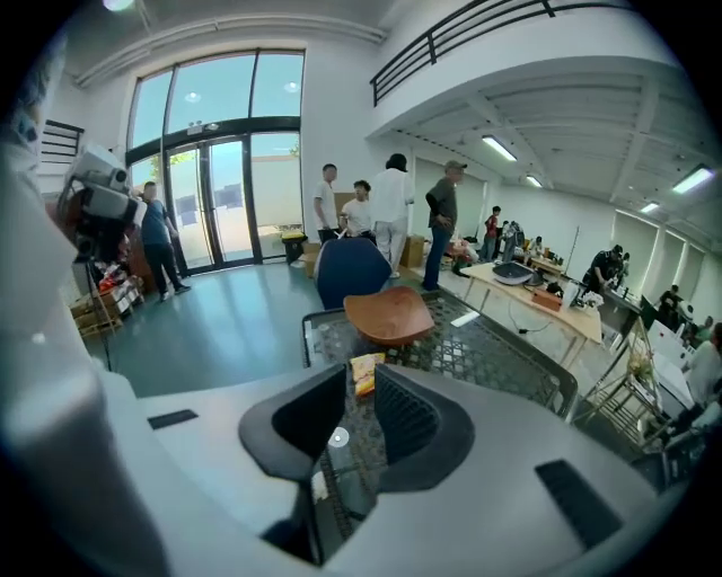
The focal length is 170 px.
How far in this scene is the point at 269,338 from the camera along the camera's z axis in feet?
5.096

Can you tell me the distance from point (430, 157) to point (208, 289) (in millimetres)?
5460

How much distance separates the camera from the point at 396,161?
1.724 metres

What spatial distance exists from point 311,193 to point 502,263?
10.342 feet

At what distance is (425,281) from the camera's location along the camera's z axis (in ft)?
7.515

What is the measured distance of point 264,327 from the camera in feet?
5.554

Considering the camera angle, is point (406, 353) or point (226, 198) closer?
point (406, 353)

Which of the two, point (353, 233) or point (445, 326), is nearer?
point (445, 326)

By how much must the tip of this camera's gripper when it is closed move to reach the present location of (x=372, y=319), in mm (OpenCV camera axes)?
(49, 57, 413)

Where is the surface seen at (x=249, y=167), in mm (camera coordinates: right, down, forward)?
(-1984, -2121, 2410)

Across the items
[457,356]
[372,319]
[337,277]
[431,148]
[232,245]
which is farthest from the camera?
[431,148]

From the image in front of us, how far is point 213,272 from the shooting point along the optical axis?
291.7 centimetres

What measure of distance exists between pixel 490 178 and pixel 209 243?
799.7 centimetres

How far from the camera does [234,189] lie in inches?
97.48

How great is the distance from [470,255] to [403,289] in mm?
4276

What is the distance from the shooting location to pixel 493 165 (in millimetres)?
3586

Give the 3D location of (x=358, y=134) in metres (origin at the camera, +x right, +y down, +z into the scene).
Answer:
(-0.023, -2.885, 2.657)

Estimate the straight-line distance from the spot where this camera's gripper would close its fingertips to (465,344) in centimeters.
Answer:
48.5

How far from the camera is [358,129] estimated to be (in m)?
2.605

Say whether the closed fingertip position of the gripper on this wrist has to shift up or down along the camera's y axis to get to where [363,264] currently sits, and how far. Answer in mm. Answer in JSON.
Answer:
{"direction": "up", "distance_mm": 168}

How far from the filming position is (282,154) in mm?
2575

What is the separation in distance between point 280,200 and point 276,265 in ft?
4.235

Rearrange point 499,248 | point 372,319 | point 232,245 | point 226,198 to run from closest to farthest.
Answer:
point 372,319 → point 226,198 → point 232,245 → point 499,248

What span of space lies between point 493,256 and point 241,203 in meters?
6.737

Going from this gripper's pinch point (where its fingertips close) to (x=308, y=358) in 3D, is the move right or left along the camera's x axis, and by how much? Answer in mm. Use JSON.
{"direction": "left", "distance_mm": 119}

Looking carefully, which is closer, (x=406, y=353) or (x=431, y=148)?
(x=406, y=353)

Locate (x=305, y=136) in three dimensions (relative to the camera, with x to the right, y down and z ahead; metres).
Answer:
(-0.961, -2.615, 2.384)
